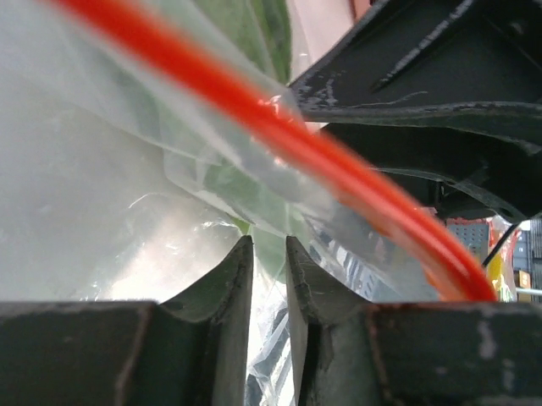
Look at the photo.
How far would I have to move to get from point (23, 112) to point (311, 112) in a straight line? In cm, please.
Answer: 10.6
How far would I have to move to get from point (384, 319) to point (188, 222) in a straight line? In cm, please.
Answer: 15.7
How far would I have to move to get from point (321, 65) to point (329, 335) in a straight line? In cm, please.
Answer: 10.7
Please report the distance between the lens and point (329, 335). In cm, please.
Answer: 4.6
